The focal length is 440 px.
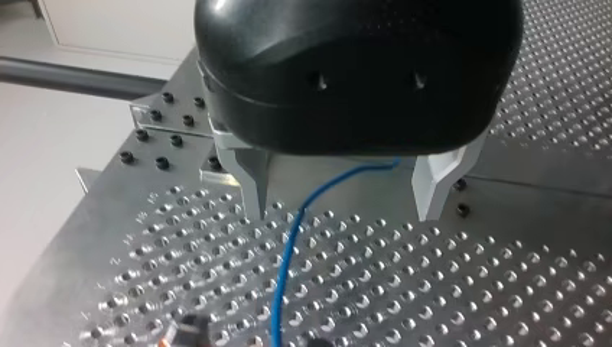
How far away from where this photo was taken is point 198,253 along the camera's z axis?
0.975ft

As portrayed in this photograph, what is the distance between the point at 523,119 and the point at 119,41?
65.07 inches

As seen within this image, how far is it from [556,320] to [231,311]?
0.675ft

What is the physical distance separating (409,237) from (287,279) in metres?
0.096

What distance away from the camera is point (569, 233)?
336 mm

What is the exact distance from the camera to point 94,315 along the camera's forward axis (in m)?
0.261

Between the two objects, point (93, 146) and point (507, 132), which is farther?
point (93, 146)

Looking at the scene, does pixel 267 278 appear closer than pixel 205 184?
Yes

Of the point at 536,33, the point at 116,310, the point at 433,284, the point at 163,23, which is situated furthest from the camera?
the point at 163,23

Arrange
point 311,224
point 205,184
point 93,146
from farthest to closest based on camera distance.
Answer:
point 93,146, point 205,184, point 311,224

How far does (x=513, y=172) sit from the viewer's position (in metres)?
0.381

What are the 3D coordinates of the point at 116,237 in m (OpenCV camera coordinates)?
(-0.134, 0.035, 0.302)

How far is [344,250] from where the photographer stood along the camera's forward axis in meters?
0.308

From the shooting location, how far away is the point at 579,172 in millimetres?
388

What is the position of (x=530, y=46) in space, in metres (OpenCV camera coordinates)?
(0.278, -0.178, 0.559)

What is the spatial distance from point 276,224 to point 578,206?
0.246 meters

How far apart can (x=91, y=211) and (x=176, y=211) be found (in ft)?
0.196

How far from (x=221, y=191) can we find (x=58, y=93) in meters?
1.497

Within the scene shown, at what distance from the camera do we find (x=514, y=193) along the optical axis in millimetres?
363

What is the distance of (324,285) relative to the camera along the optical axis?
0.942 ft

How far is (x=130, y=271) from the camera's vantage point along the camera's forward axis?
0.932 feet

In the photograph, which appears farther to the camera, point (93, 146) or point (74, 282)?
point (93, 146)

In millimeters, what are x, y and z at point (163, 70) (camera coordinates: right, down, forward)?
(-569, -452, 1703)
